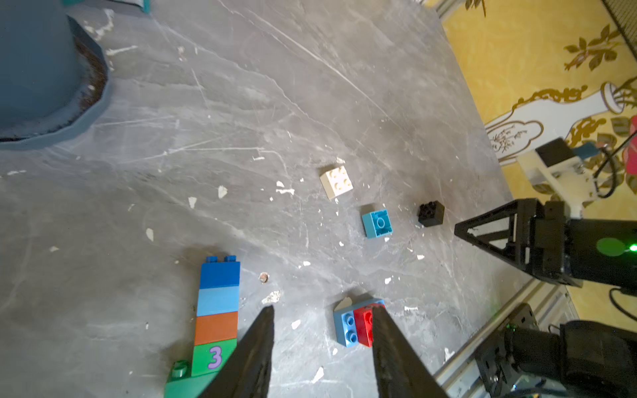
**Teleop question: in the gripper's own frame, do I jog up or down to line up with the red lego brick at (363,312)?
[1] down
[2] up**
1

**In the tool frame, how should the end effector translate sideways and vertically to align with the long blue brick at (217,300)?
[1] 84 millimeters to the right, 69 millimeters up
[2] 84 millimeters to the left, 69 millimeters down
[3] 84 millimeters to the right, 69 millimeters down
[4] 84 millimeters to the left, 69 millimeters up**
2

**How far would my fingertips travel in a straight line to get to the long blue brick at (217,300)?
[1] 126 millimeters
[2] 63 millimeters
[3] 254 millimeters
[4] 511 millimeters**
1

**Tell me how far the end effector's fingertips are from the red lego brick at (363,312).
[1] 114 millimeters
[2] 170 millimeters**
2

